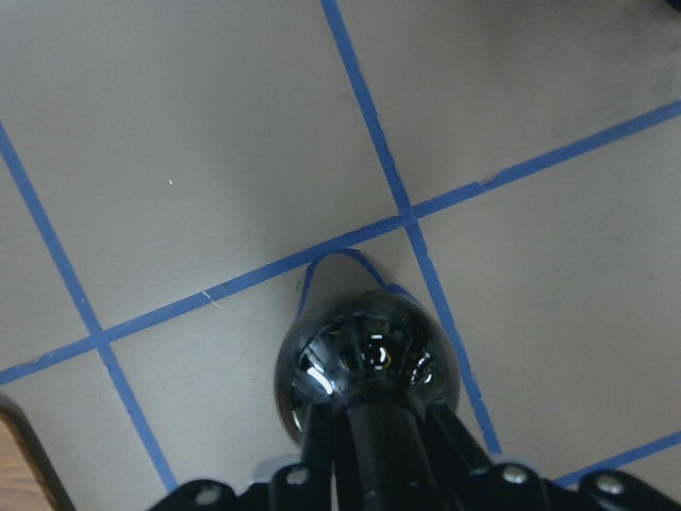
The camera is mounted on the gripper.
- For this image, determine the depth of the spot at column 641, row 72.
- I'd estimate 34.4 centimetres.
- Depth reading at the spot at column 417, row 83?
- About 34.0 centimetres from the camera.
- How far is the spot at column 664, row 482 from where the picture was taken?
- I'd say 39.0 centimetres.
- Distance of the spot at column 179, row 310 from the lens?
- I'd estimate 35.9 centimetres.
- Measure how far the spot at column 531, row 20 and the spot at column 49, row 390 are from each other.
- Straight line: 43.4 centimetres.
